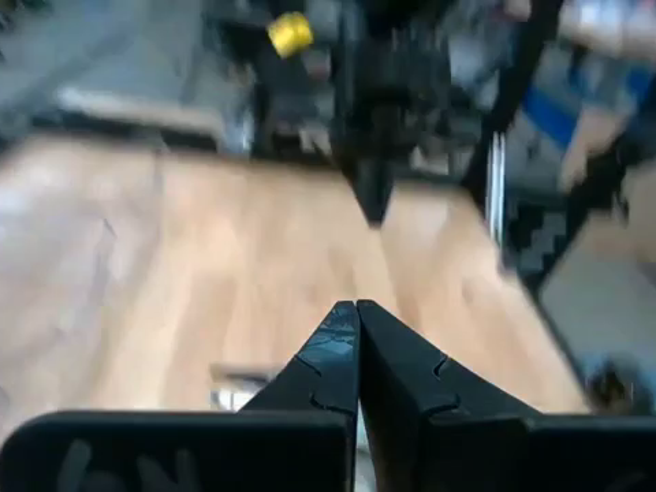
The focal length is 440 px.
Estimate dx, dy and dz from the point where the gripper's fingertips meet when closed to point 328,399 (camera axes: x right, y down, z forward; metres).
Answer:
(-0.006, 0.001, -0.049)

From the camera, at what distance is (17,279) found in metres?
0.418

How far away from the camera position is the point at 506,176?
70.8 cm

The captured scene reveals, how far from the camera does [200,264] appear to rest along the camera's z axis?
0.488 metres

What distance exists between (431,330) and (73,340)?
1.147ft

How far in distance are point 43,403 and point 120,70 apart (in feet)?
9.642

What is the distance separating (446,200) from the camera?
0.721 m

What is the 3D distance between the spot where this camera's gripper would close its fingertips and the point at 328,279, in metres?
0.403

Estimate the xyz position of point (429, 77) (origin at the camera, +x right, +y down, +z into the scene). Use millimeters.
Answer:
(75, -125, 331)

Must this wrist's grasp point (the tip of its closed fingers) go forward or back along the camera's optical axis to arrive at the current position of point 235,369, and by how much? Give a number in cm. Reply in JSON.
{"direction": "forward", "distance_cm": 28.0}

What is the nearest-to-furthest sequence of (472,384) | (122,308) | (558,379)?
1. (472,384)
2. (122,308)
3. (558,379)

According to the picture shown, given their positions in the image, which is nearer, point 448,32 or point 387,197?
point 448,32

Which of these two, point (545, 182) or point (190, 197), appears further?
point (545, 182)

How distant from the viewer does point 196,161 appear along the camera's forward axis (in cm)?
66.1

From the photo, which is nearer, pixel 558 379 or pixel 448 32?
pixel 448 32

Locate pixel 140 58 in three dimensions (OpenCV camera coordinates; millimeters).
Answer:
(-1294, -1293, 2990)

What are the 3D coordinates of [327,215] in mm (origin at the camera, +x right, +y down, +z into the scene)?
(-2, -43, 617)

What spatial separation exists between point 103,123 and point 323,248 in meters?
0.416

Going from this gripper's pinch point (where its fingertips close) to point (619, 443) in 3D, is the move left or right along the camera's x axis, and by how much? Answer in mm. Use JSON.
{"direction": "right", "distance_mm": 17}

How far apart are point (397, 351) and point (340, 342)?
0.40 inches

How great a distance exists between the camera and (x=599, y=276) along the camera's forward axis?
1843mm

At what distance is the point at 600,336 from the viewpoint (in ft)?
5.075

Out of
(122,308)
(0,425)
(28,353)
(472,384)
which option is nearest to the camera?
(472,384)

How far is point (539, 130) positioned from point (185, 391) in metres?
1.790

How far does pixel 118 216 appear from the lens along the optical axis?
0.523 meters

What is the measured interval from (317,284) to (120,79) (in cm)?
269.1

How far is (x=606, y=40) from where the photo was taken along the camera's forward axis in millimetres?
1375
